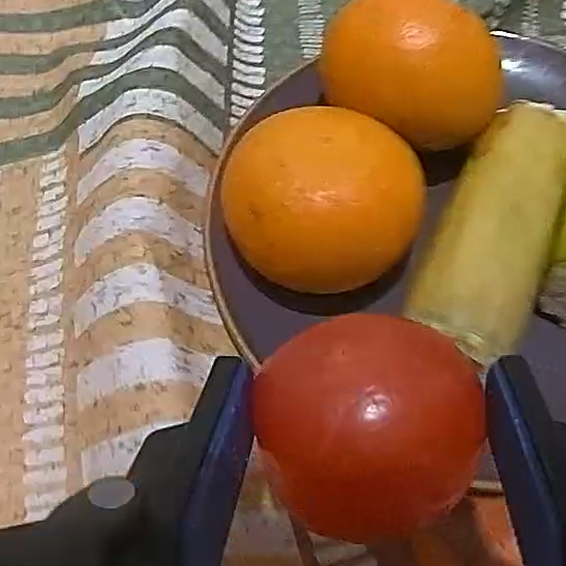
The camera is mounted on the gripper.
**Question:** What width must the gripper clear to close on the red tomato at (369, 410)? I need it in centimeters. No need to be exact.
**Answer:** Approximately 4 cm.

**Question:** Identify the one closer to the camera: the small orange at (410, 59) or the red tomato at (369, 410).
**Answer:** The red tomato is closest.

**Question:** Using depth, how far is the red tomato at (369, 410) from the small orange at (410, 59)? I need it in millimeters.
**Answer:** I'd say 132 mm.

